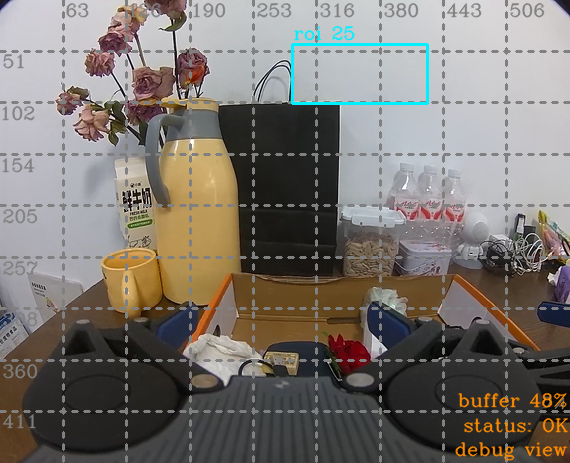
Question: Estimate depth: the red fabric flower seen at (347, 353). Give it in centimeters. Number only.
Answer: 22

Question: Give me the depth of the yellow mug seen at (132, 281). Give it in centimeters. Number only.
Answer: 32

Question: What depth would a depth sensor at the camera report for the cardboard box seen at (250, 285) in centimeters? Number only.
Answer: 35

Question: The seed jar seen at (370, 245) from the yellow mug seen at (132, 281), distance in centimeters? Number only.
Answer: 40

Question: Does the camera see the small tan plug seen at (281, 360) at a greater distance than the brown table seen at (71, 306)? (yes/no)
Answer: no

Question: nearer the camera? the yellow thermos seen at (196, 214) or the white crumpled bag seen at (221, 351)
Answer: white crumpled bag

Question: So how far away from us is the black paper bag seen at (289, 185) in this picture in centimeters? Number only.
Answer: 48

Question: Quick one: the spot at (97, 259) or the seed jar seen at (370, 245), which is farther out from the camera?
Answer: spot at (97, 259)

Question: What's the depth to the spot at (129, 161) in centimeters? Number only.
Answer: 45

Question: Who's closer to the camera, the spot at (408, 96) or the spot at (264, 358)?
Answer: spot at (264, 358)

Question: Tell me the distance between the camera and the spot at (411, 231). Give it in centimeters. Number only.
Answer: 54

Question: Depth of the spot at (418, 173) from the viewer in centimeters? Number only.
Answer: 55

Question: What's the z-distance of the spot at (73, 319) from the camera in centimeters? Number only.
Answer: 31

